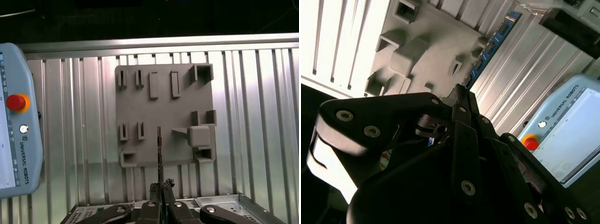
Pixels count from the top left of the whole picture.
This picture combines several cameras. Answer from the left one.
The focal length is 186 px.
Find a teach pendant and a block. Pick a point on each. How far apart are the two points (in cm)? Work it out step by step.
Teach pendant: at (18, 120), depth ≈ 34.7 cm
Block: at (153, 86), depth ≈ 39.1 cm
Offset in the image plane ≈ 26.8 cm
Depth offset = 39.1 − 34.7 = 4.4 cm
Total distance = √(offset in the image plane² + depth offset²) = √(26.8² + 4.4²) = 27.2 cm
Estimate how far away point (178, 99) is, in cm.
40.0
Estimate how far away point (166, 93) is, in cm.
40.0
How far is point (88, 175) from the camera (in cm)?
39.1
